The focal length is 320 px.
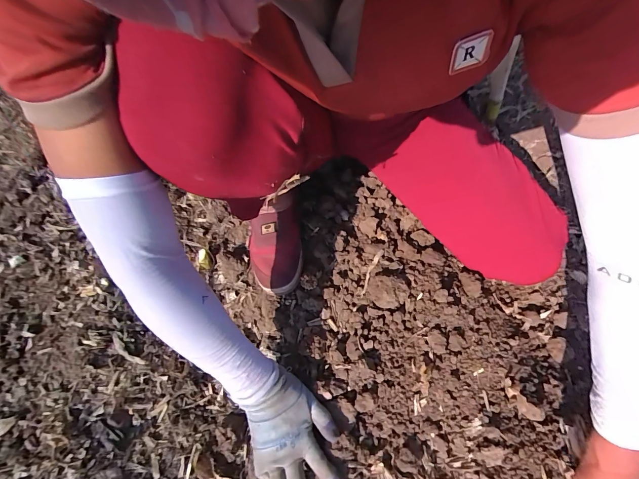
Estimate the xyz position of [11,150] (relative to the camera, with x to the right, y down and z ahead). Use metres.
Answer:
(-0.886, -0.256, 0.933)

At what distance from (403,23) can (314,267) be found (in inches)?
16.27

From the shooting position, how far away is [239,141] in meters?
0.23

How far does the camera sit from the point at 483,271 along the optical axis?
55.8 centimetres

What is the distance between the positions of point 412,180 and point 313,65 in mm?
371

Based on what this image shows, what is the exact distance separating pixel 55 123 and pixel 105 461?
1.631 feet

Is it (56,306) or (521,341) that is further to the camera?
(56,306)

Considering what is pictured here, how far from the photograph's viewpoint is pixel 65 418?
1.701 ft

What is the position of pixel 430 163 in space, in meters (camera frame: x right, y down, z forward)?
(0.185, -0.127, 0.539)

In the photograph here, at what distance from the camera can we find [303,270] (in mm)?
562

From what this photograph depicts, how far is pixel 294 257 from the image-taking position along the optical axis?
0.56 m

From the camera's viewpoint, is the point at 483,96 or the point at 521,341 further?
the point at 483,96

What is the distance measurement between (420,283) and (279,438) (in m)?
0.30

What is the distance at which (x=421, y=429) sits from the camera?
17.90 inches

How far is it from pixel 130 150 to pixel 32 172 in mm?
845

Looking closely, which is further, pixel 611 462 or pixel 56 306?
pixel 56 306

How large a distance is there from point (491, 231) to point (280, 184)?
39.3 centimetres

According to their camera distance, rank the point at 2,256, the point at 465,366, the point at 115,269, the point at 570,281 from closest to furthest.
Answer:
1. the point at 115,269
2. the point at 465,366
3. the point at 570,281
4. the point at 2,256

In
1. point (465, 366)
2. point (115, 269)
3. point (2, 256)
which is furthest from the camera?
point (2, 256)

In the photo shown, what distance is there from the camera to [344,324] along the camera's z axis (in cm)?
52.6

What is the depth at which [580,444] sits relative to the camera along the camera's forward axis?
40.1cm

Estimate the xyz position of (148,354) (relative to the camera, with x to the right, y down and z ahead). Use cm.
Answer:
(-29.1, 19.5, 55.0)

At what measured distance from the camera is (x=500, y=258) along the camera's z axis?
1.765 feet
